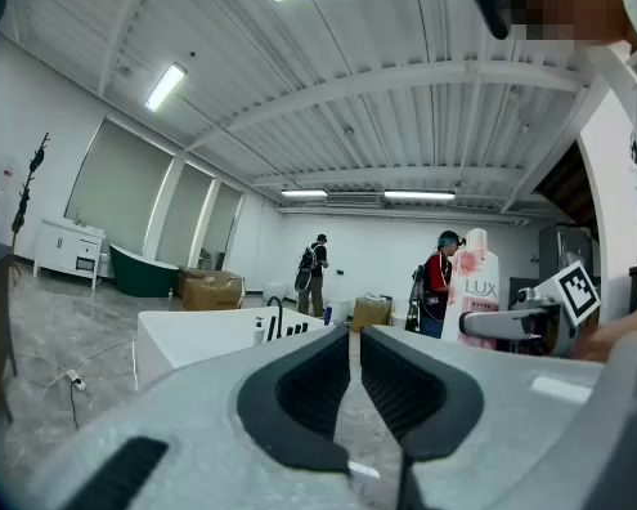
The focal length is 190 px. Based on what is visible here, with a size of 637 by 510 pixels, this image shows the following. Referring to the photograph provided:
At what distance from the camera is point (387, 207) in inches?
176.84

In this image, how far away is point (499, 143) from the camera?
61.71 inches

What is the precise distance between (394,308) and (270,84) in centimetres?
448.8

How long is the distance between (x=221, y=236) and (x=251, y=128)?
9.582 ft

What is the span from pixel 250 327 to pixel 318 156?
286.2 centimetres

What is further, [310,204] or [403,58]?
[310,204]

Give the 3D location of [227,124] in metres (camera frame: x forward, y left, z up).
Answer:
(2.493, 1.460, 1.909)

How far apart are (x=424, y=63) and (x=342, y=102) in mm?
1015

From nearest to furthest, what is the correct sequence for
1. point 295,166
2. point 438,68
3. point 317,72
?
1. point 438,68
2. point 317,72
3. point 295,166

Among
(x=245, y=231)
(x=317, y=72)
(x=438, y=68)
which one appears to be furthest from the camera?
(x=245, y=231)

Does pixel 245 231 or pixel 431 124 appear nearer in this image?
pixel 431 124

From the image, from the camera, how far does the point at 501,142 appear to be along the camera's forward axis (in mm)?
1535

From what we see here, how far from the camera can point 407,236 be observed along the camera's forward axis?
421.0cm

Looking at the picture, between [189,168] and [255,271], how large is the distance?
3.189m

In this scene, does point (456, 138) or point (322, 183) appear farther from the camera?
point (322, 183)

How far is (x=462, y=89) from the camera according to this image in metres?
1.151

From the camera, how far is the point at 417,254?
405.7 cm

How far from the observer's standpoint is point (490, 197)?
8.229 feet

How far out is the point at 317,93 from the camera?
1.617 meters

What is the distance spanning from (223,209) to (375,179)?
3.734m

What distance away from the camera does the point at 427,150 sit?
222.1cm

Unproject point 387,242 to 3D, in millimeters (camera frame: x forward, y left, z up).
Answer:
(4432, -1654, 277)

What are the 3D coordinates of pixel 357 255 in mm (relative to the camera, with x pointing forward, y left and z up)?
(4784, -956, -24)
